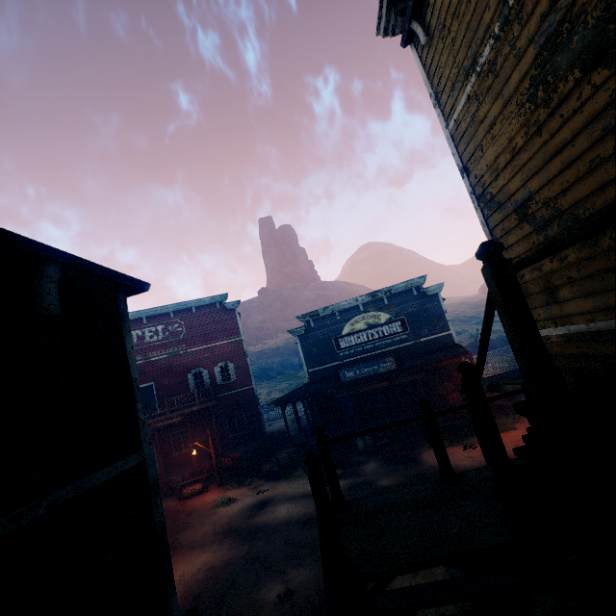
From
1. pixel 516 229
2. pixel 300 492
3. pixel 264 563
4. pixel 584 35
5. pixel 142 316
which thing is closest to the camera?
pixel 584 35

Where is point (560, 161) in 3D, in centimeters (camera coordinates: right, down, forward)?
(301, -175, 367)

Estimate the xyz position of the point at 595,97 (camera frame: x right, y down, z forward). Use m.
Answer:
(2.88, -2.11, 3.08)

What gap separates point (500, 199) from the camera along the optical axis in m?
4.96

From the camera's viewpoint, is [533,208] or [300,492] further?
[300,492]

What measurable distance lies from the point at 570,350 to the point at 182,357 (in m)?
24.1

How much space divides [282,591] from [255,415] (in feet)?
54.2

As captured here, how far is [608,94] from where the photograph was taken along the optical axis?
295 centimetres

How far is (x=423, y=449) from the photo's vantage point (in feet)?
49.7

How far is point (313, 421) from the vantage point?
66.4 feet

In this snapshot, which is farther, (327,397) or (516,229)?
(327,397)

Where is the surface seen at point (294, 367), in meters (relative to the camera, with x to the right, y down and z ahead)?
(-2.71, 11.48, 59.72)

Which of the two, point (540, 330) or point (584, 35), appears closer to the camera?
point (584, 35)

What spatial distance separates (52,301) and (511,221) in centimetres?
604

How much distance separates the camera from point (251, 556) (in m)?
10.1

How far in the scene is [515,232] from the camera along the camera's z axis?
190 inches

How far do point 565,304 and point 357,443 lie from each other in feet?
50.5

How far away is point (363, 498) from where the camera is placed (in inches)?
183

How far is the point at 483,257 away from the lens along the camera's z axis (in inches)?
88.9

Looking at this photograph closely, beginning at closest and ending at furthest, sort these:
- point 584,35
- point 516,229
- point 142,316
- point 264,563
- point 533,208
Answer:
point 584,35 < point 533,208 < point 516,229 < point 264,563 < point 142,316

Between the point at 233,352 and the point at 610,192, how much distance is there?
24.2m

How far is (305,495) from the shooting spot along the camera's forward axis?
13688 mm

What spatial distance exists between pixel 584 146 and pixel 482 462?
1244 cm
